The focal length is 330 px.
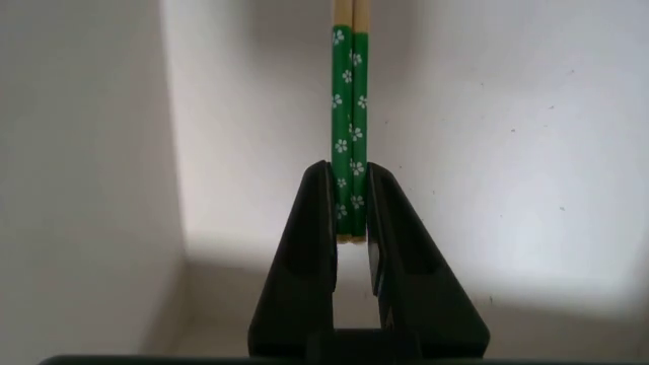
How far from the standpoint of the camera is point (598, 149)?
0.572 ft

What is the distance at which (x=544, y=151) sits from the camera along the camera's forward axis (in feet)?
0.59

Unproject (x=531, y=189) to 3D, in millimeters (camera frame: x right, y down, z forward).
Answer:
(121, 4, 189)

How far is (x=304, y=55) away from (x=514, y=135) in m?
0.12

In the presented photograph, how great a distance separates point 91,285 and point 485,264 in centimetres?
22.9

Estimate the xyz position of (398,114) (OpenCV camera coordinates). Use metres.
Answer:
(0.042, -0.038, 0.185)

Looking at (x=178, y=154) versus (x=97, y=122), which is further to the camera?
(x=178, y=154)

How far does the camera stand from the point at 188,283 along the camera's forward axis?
0.823ft

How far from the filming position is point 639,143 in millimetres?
168

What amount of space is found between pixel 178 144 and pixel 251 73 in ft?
0.23

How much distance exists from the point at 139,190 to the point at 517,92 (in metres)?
0.21

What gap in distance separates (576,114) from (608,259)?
0.09 metres

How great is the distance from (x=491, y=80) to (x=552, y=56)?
2.9cm

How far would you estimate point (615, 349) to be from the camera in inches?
8.54

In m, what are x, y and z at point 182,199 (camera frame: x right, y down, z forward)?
(-0.097, 0.012, 0.229)

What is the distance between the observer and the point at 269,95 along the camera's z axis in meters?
0.19

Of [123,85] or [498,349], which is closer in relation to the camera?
[123,85]

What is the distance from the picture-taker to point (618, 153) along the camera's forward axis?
173mm

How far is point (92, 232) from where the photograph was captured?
0.17 meters

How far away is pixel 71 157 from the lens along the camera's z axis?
0.483 ft

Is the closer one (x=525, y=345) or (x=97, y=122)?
(x=97, y=122)
